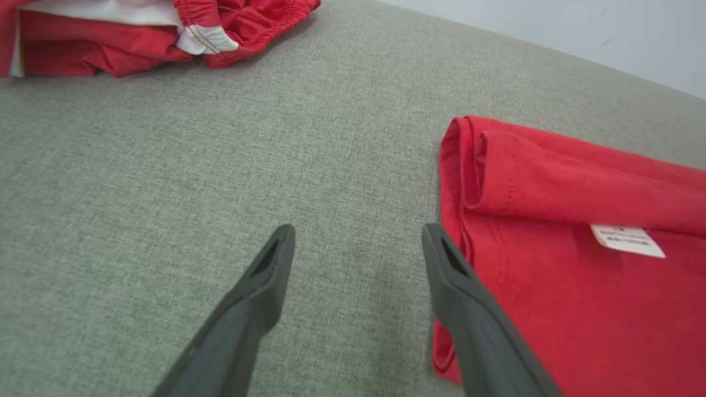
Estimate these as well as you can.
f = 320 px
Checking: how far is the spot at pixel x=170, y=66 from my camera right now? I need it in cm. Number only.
18.7
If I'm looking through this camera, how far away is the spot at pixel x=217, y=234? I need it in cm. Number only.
12.9
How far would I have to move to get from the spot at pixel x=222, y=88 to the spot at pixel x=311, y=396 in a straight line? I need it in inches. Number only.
6.3
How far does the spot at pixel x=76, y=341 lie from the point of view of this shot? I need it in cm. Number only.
10.2
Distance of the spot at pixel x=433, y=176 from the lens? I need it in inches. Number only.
6.3
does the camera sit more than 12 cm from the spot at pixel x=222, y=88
yes
